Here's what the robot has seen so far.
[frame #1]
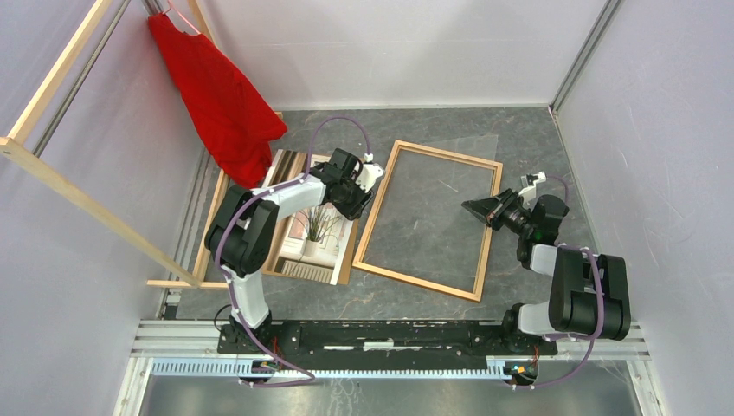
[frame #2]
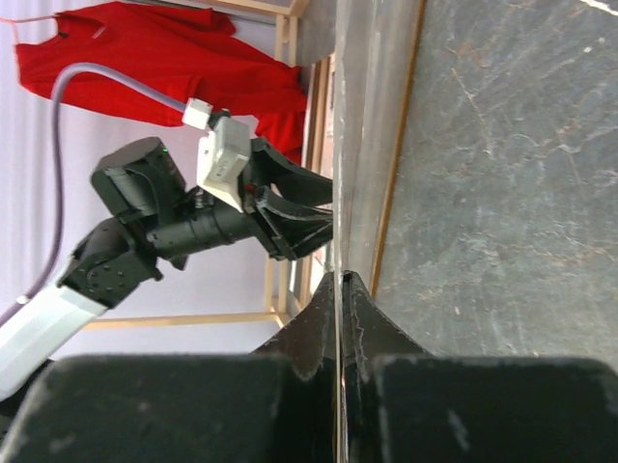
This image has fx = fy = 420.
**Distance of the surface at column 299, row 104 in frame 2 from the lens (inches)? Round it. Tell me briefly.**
Roughly 27 inches from the viewpoint.

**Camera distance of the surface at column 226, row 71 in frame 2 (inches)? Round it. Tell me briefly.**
Maybe 26 inches.

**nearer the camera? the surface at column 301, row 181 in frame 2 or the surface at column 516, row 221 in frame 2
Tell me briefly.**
Should be the surface at column 516, row 221 in frame 2.

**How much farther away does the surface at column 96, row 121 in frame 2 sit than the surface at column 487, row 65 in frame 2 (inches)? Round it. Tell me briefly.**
Around 23 inches, I think.

